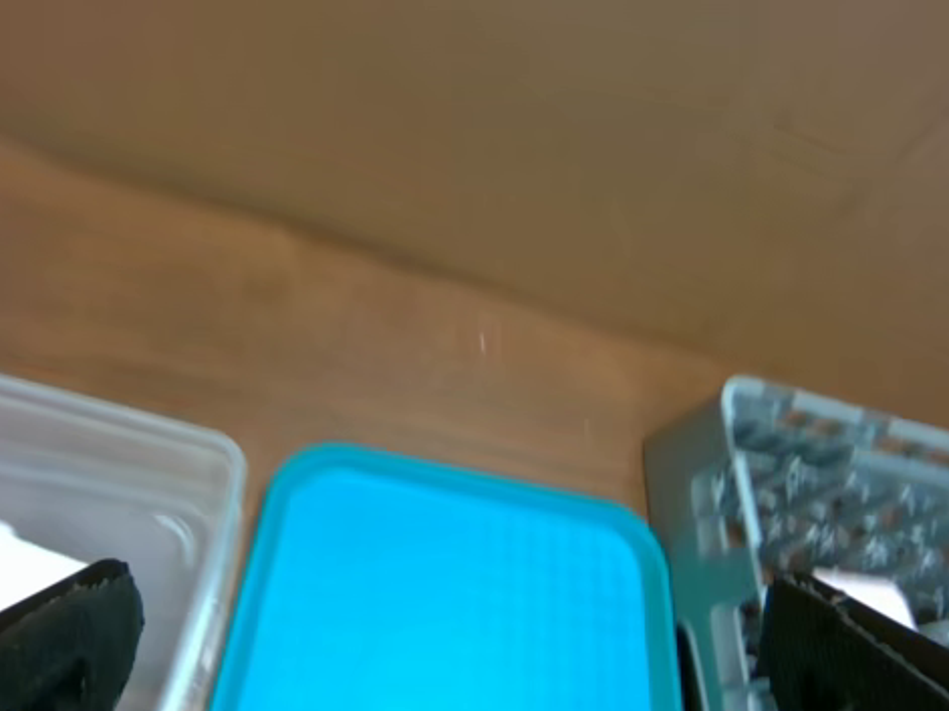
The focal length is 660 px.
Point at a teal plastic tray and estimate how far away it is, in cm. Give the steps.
Pixel: (458, 591)
Opposite edges: (244, 585), (667, 585)
Span in pixels = 667 - 244 = 423 px
Physical span ≈ 30.5 cm
Depth = focal length · physical span / span in pixels = 660 · 30.5 / 423 = 47.6 cm
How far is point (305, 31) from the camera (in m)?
0.44
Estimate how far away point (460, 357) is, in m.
0.57
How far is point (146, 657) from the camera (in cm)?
37.4
